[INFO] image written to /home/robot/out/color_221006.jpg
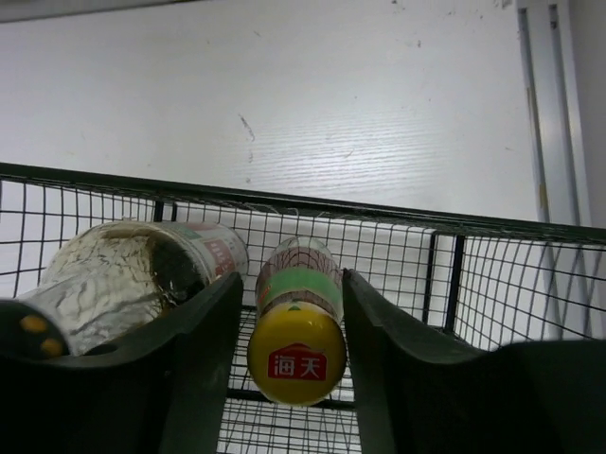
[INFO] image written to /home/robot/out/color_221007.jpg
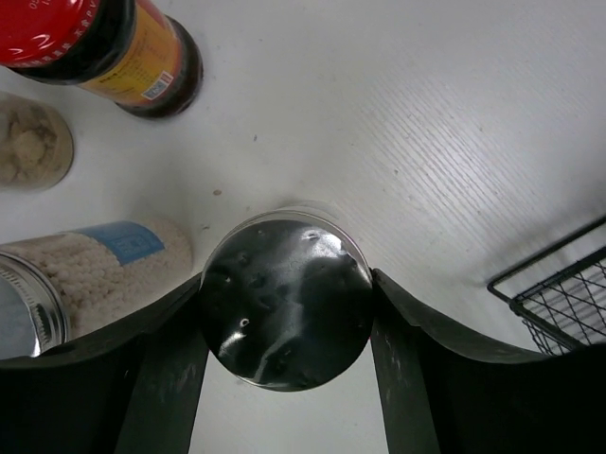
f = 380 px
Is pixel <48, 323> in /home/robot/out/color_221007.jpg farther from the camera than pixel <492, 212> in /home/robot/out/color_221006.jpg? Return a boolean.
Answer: False
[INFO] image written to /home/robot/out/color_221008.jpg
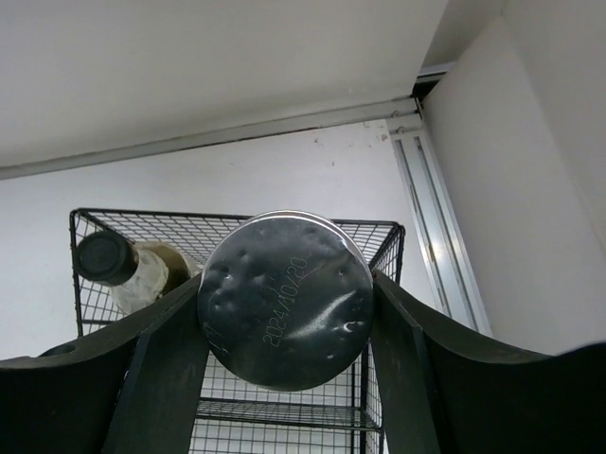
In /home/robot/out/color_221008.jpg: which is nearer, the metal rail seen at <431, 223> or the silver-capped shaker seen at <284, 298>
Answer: The silver-capped shaker
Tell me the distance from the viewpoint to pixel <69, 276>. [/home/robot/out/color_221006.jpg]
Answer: 11.2 cm
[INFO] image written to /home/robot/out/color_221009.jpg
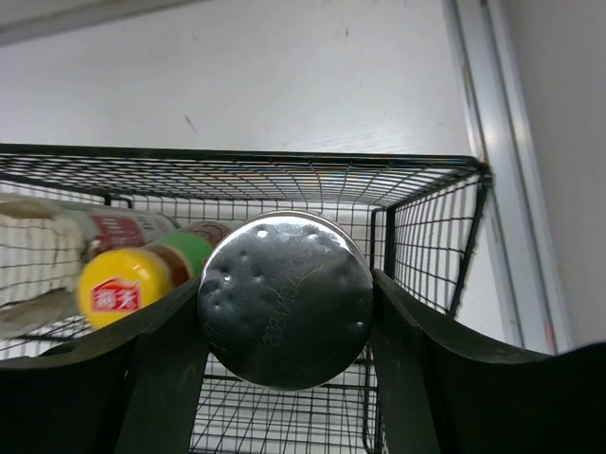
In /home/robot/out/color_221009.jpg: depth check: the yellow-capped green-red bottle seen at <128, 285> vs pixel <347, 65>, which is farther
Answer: Pixel <347, 65>
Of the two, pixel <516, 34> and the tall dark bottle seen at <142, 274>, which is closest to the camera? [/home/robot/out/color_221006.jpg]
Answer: The tall dark bottle seen at <142, 274>
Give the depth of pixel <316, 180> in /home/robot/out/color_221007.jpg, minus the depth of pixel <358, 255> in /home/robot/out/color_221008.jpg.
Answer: 14.1 cm
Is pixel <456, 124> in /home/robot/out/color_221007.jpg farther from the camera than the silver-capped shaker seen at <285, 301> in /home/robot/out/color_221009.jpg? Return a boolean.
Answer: True
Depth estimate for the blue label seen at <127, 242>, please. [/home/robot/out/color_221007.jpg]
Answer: 19.6 cm
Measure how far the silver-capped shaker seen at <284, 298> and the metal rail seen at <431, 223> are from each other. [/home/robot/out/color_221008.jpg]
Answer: 46.5 cm
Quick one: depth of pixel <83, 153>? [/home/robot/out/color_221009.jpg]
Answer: 13.4 cm
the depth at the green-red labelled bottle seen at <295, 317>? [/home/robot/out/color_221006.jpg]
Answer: 12.3 cm
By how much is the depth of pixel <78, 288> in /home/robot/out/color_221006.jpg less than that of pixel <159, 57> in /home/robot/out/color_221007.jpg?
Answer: 8.5 cm
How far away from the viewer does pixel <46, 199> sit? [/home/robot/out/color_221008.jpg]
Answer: 54.2 cm
